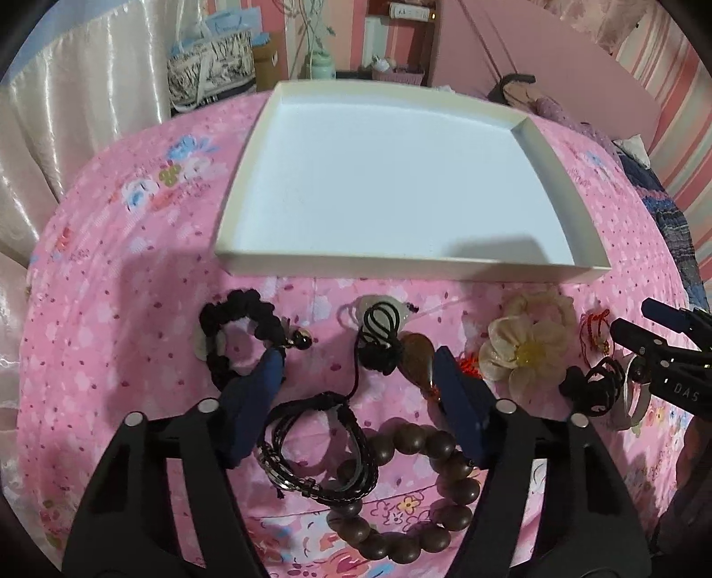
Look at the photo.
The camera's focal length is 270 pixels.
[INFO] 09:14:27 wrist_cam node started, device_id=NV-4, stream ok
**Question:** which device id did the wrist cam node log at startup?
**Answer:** The log gives the device id as NV-4.

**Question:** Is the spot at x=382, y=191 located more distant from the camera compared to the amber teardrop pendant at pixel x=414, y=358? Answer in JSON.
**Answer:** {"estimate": true}

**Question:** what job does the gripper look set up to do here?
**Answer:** It looks set to pick up the jewellery and accessories and put them in the white tray.

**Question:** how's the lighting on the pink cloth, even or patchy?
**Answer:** It's patchy, with soft shadows falling across parts of the cloth.

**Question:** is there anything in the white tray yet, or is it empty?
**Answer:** Empty

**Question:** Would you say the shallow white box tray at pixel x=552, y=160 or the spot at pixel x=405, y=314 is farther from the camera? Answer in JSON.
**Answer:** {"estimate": "shallow white box tray"}

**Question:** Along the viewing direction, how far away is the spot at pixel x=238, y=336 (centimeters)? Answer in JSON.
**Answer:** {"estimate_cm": 16.4}

